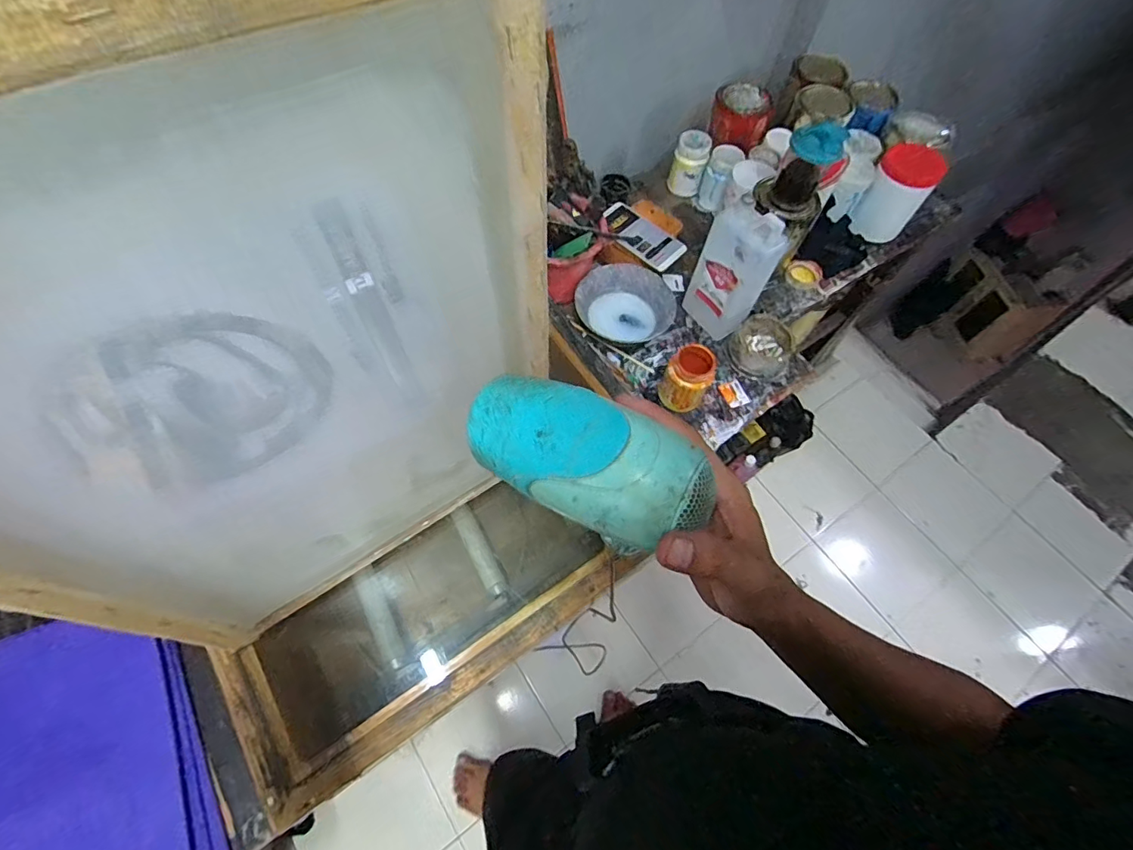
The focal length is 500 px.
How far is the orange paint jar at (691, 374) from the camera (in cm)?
74.2
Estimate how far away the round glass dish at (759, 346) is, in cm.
80.8
